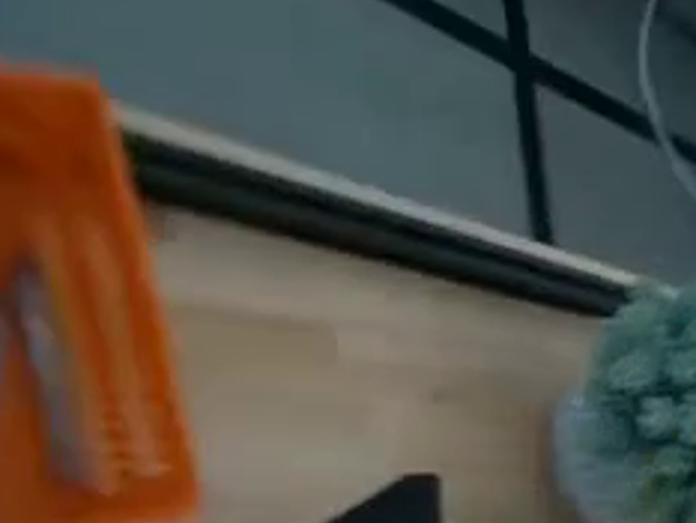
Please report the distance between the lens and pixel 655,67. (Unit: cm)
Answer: 260.4 cm
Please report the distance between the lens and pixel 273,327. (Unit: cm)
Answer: 44.4 cm
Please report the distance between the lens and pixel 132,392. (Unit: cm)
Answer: 35.1 cm
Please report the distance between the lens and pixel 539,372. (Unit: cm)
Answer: 54.6 cm
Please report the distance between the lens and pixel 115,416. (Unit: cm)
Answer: 35.5 cm
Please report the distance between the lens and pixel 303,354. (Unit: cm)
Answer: 44.9 cm
